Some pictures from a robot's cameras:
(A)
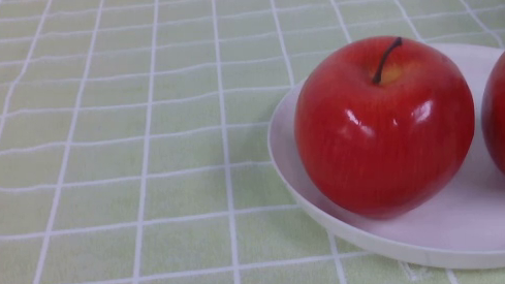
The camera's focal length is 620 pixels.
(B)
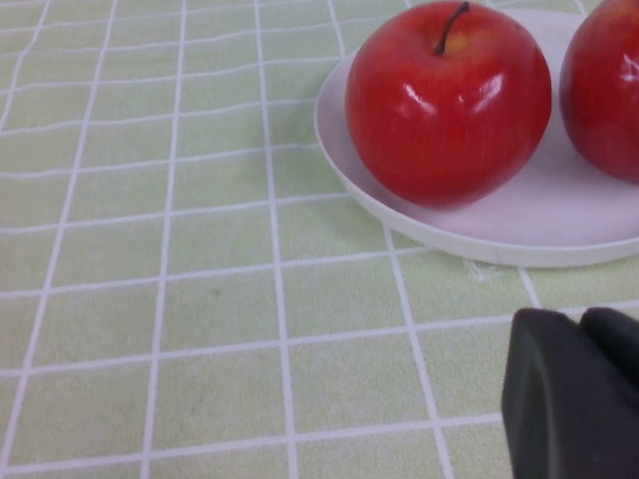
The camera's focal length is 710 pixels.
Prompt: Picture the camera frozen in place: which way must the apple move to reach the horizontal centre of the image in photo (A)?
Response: Left.

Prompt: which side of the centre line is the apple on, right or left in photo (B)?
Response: Right.

